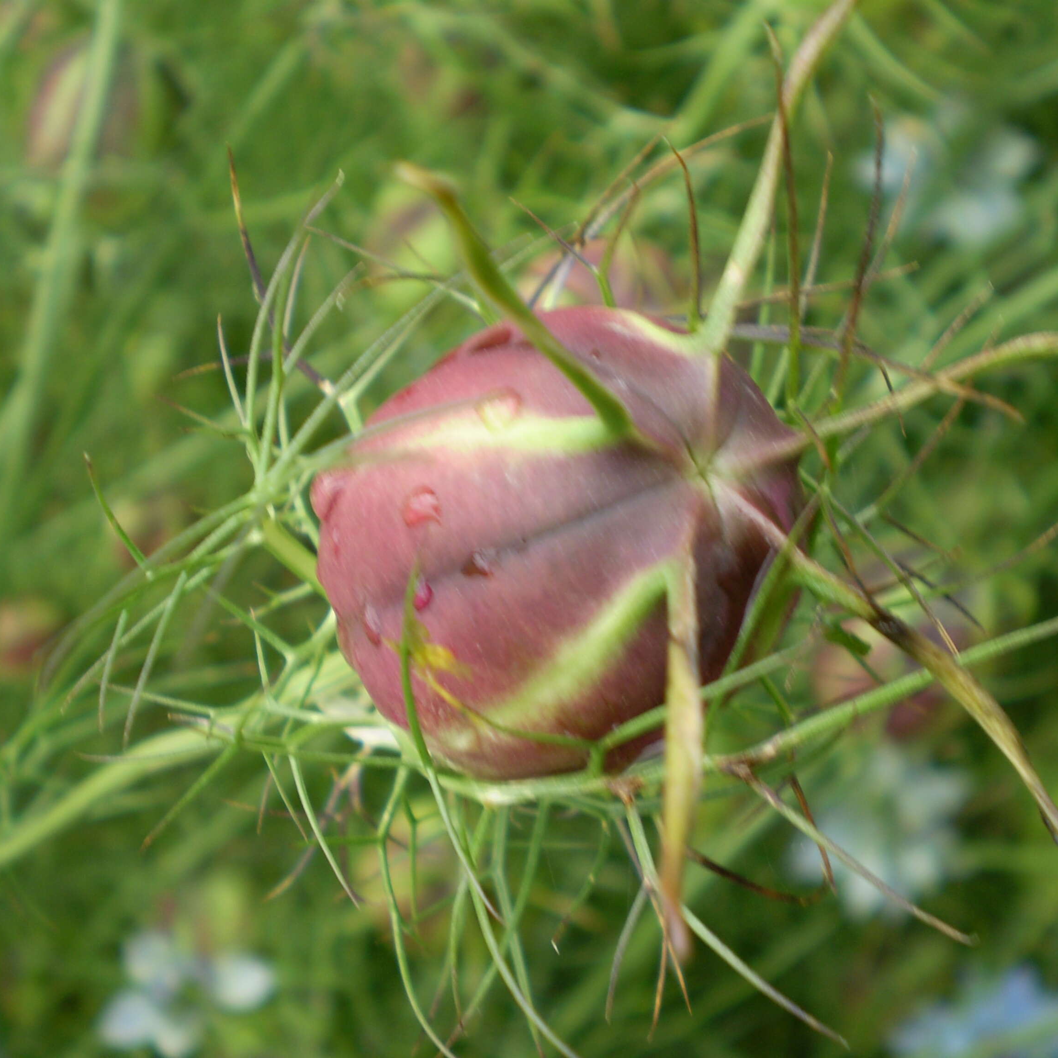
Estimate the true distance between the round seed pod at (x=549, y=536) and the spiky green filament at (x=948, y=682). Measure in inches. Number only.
0.8
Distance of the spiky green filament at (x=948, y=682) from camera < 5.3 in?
yep
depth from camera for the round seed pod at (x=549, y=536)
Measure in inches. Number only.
3.6
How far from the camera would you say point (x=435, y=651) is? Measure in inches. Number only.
3.7
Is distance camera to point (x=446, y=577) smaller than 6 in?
yep
